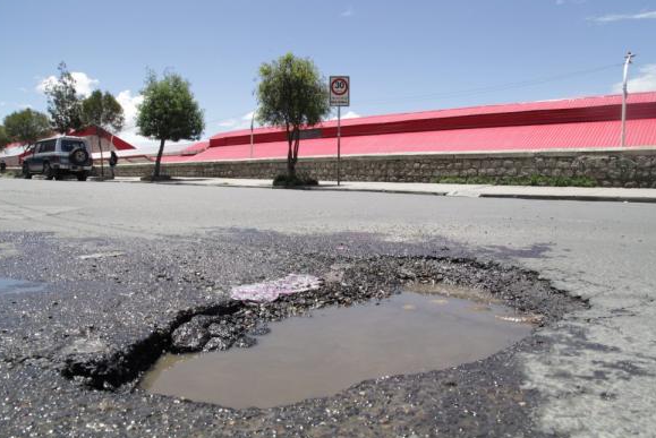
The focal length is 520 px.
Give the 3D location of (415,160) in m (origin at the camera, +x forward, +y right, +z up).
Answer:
(17.62, 2.97, 2.00)

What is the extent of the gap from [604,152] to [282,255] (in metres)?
11.9

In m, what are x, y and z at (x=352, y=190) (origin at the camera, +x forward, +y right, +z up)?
(15.33, 0.74, 0.84)

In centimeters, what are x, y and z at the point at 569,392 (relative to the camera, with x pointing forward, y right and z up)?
(209, 97, -70)

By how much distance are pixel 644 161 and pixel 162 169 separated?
80.6 feet

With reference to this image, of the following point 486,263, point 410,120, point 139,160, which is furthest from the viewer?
point 139,160

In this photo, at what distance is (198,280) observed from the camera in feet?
13.1

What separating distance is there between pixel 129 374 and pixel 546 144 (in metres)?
21.2

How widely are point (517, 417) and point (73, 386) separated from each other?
1.77 meters

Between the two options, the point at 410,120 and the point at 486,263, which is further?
the point at 410,120

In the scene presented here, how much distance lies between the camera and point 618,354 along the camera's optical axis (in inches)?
97.8

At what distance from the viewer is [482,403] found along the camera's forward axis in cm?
199

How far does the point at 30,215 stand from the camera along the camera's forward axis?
8698 millimetres

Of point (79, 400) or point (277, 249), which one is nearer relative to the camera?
point (79, 400)

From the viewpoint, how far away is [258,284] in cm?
388

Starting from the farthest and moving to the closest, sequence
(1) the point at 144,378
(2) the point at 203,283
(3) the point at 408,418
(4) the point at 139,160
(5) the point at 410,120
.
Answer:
(4) the point at 139,160 > (5) the point at 410,120 > (2) the point at 203,283 > (1) the point at 144,378 > (3) the point at 408,418

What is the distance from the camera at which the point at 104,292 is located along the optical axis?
3593 millimetres

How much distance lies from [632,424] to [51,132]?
240 ft

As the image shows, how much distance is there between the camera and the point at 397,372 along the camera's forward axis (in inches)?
93.7

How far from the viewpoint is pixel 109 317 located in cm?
304

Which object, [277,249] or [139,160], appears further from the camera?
[139,160]

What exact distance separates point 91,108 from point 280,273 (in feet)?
157

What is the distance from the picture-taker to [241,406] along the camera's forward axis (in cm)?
207
